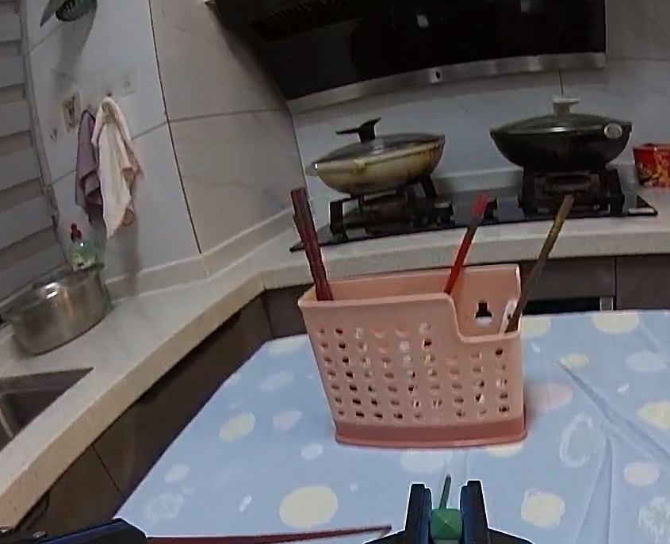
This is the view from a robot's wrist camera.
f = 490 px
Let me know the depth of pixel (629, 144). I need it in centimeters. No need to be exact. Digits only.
115
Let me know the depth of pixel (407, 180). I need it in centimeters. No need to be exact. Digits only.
111
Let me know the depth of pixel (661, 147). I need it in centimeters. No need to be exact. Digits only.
104
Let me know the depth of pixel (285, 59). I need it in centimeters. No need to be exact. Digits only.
130
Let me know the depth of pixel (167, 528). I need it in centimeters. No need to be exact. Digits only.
40
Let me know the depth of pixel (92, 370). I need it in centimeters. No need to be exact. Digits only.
71
